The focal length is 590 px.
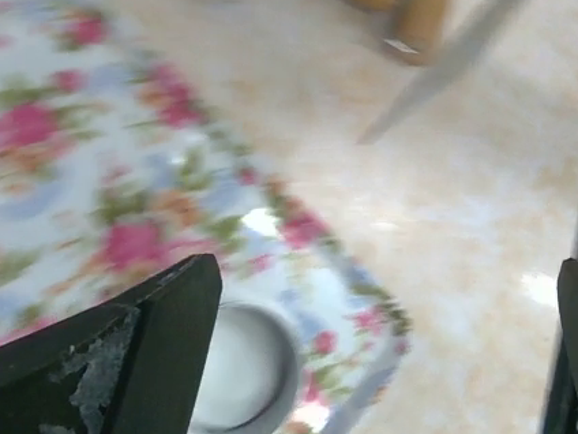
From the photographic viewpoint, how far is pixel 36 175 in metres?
0.322

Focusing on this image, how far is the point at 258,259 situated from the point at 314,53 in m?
0.140

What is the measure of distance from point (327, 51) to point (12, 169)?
0.196 meters

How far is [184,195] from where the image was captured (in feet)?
1.126

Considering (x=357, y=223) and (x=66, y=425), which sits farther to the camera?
(x=357, y=223)

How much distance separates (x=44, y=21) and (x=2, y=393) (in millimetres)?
304

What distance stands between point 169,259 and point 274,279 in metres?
0.060

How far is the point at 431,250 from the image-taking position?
39.0cm

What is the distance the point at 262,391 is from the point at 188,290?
218 mm

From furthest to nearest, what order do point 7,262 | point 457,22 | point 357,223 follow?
point 457,22, point 357,223, point 7,262

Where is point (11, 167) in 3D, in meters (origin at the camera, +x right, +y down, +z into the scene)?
(-0.137, -0.025, 0.319)

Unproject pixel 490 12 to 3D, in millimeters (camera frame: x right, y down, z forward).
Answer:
(157, -159, 436)

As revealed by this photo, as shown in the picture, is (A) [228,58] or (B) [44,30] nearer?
(B) [44,30]

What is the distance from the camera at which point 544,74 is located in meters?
0.445

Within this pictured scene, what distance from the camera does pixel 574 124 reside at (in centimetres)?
44.7

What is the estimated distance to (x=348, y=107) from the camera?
1.267 ft

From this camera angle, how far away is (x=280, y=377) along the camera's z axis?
0.342m

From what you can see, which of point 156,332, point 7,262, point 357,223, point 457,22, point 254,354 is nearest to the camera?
point 156,332

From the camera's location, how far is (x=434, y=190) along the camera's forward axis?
0.397 meters

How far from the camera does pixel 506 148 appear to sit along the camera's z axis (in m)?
0.422

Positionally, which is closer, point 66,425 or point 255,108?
point 66,425

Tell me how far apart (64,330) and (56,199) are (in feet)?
0.778

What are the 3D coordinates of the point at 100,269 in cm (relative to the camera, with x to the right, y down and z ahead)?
(-9.6, 2.7, 32.4)
